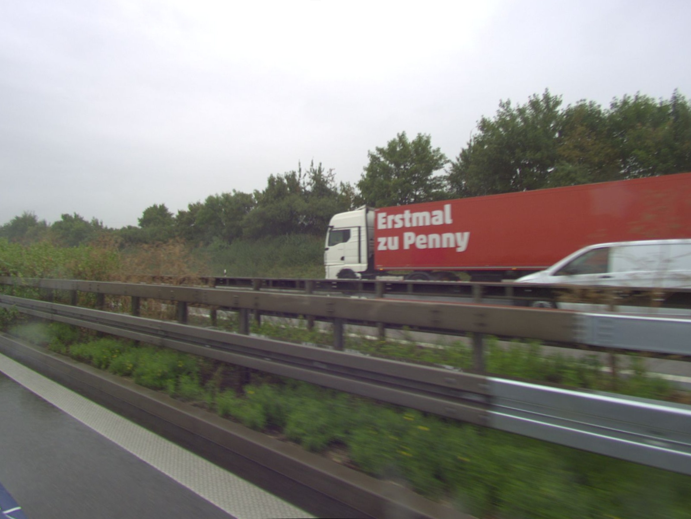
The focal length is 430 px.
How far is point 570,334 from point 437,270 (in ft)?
46.9

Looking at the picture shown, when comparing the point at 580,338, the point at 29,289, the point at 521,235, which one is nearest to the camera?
the point at 580,338

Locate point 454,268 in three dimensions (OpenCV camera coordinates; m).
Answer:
(4.04, 0.33, 16.25)

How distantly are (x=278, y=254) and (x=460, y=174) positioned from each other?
17221mm

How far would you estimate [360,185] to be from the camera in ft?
117

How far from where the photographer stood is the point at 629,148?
27315 millimetres

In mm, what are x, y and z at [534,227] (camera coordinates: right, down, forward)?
(6191, -1016, 14601)

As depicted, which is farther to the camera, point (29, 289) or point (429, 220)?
point (429, 220)

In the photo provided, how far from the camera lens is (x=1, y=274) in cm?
1120

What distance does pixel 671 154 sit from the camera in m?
25.5

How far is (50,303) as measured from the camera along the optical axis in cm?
887

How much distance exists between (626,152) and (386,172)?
15.9 metres

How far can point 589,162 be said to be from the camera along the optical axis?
27550mm

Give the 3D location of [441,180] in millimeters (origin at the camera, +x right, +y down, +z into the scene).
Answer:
(7537, -6134, 34754)

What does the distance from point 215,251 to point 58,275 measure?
37499 mm

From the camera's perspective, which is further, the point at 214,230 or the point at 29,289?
the point at 214,230

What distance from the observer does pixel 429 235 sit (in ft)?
55.4

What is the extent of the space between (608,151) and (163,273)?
1115 inches

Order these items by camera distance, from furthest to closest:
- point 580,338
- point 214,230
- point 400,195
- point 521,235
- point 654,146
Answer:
point 214,230, point 400,195, point 654,146, point 521,235, point 580,338

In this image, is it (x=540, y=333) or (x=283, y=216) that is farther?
(x=283, y=216)

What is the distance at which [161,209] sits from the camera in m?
68.3

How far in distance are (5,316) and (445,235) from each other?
13.7 m

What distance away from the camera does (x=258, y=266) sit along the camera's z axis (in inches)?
1585
